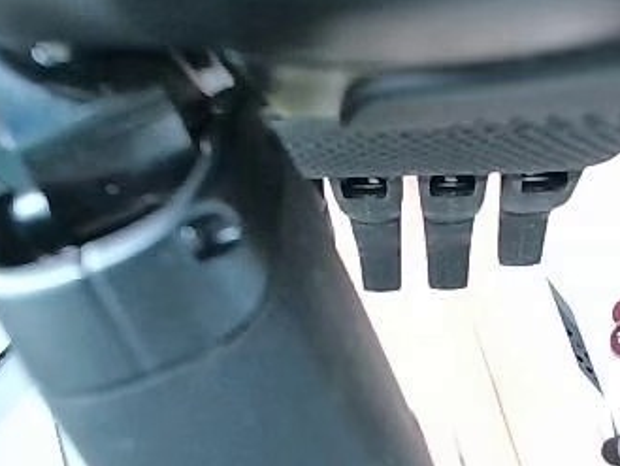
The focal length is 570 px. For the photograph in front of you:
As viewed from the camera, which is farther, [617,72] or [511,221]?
[511,221]

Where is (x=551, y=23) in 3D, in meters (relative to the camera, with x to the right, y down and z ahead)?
(0.021, -0.018, 0.052)

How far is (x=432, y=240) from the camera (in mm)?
153

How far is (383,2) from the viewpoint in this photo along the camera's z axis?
51mm

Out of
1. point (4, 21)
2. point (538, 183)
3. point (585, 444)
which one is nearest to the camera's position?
point (4, 21)

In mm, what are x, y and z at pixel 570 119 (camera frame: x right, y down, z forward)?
(30, -13, 67)

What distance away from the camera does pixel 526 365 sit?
0.973 feet

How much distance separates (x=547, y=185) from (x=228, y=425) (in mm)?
94

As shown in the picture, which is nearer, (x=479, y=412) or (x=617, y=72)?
(x=617, y=72)

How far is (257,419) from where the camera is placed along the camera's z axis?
0.188ft

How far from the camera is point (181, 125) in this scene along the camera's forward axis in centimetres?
5.6

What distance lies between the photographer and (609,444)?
228 millimetres

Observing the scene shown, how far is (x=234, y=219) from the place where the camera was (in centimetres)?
5.6

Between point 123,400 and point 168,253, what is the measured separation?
0.015 meters

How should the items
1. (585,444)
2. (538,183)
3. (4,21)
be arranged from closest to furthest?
(4,21) < (538,183) < (585,444)

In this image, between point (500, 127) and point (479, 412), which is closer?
point (500, 127)

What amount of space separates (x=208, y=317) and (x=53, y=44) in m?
0.026

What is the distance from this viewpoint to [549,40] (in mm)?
54

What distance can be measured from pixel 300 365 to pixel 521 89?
0.120ft

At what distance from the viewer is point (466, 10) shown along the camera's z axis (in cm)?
5.1

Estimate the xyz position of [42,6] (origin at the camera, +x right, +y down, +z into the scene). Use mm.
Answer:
(-20, -17, 51)

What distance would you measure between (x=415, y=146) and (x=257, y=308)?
3.5 centimetres
